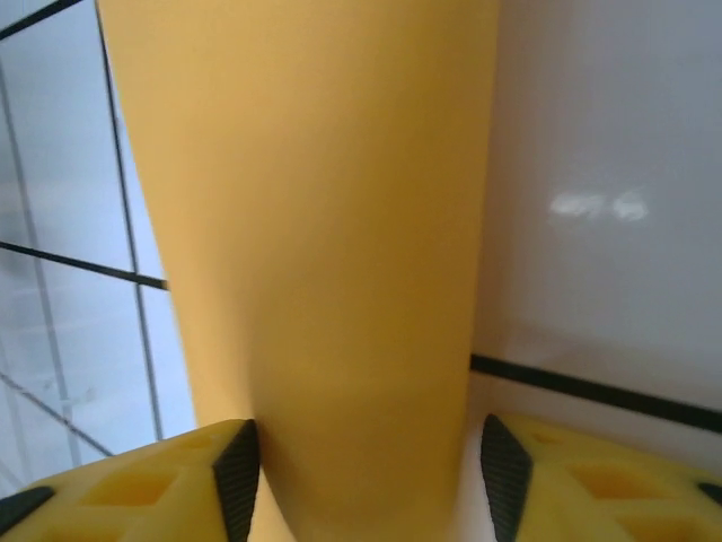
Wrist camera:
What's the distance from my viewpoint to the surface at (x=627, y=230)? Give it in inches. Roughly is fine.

3 inches

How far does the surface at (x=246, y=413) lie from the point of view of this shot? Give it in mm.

104 millimetres

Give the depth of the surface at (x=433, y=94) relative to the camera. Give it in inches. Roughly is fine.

3 inches

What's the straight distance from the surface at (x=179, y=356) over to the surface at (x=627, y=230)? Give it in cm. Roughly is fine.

15 centimetres

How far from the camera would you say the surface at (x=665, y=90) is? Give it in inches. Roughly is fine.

3 inches

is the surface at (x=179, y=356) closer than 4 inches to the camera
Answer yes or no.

No

